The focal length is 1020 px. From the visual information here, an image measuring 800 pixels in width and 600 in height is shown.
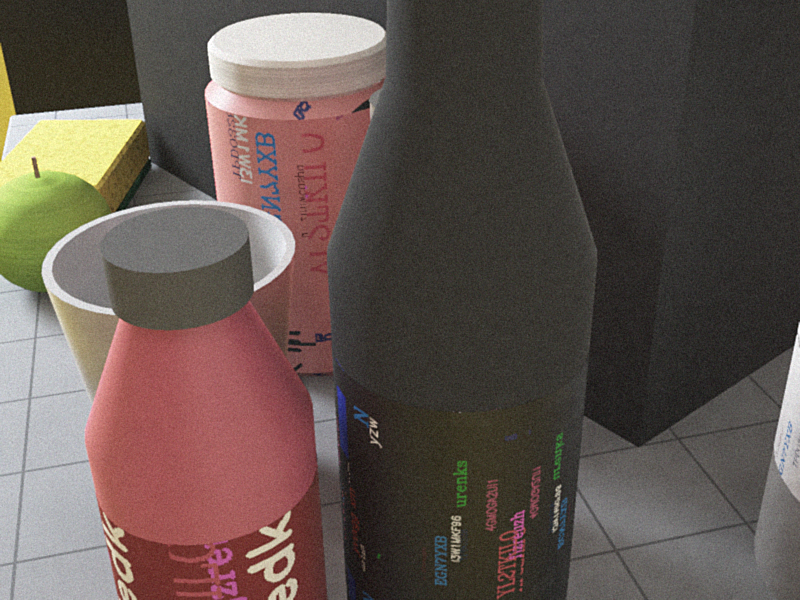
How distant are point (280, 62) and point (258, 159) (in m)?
0.037

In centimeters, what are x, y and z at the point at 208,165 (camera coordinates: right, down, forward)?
(-10.9, -7.6, 57.8)

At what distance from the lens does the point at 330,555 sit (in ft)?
1.108

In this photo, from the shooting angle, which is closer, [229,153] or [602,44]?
[602,44]

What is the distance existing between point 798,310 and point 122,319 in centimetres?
31.9

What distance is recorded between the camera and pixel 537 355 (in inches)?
8.29

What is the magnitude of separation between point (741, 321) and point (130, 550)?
0.266 meters

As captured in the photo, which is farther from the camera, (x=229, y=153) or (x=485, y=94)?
(x=229, y=153)

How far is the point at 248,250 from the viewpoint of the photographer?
0.687 ft

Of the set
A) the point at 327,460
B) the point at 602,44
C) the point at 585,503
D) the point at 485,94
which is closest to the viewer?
the point at 485,94

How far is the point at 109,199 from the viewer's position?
0.545 m

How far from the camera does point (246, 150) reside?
37.7cm

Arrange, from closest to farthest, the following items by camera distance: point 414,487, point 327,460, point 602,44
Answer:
point 414,487, point 602,44, point 327,460

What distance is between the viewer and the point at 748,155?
13.97 inches

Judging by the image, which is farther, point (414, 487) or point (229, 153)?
point (229, 153)

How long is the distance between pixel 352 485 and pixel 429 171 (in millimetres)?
84

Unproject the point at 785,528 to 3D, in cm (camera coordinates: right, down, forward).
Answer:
(11.6, 6.9, 30.7)

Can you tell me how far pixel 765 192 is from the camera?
373 millimetres

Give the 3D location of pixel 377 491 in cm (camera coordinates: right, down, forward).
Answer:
(-0.5, 4.4, 23.3)

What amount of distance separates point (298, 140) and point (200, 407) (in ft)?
0.590

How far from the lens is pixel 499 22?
0.188 meters

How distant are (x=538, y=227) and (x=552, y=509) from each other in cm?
7.3

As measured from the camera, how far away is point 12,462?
15.07 inches
